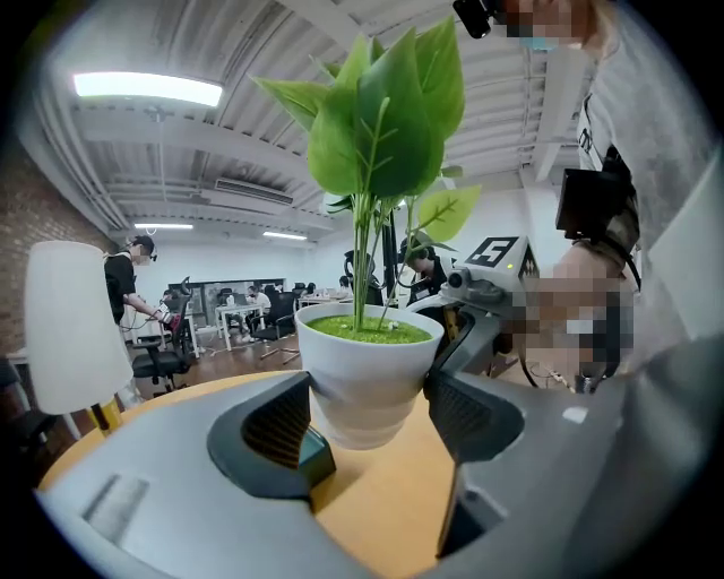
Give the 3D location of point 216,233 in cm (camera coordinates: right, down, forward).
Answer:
(-397.5, -146.5, 361.6)

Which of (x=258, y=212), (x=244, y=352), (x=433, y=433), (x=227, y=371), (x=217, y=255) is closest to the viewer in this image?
(x=433, y=433)

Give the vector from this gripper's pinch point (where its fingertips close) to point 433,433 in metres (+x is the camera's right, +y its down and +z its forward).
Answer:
(0.136, 0.251, 0.164)

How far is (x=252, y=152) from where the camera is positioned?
155.3 cm

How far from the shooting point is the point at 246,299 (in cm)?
298.3

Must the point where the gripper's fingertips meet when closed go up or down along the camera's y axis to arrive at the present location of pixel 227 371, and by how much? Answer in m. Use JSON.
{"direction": "down", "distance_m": 1.111}

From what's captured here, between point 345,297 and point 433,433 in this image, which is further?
point 345,297

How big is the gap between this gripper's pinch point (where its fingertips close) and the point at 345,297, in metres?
3.771

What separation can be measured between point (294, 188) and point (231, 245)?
8.941 ft

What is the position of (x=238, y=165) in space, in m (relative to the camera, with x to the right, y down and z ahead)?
(-1.982, -1.924, 1.959)

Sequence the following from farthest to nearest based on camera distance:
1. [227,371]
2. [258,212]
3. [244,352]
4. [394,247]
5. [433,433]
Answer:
[258,212], [244,352], [227,371], [394,247], [433,433]

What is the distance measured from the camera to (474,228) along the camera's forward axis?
9.152 ft

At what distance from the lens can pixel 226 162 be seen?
70.82 inches

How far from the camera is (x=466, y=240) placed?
289.4cm

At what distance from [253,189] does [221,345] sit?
3054 mm

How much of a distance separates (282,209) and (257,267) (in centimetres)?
243.5

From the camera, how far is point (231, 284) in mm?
4198

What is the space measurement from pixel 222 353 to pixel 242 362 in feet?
2.396

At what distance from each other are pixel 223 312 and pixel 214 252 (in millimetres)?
2402

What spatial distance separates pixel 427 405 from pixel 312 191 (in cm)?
386.2

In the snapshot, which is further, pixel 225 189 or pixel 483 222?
pixel 483 222

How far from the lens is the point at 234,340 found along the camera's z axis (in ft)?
10.133

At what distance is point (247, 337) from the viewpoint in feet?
11.028

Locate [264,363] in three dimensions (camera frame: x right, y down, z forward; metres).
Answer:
(-1.478, 1.124, 2.179)

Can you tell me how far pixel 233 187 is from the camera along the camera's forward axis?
208.0 centimetres

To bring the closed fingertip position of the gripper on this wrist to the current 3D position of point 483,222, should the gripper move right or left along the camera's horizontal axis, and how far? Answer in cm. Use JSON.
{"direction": "right", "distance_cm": 222.0}
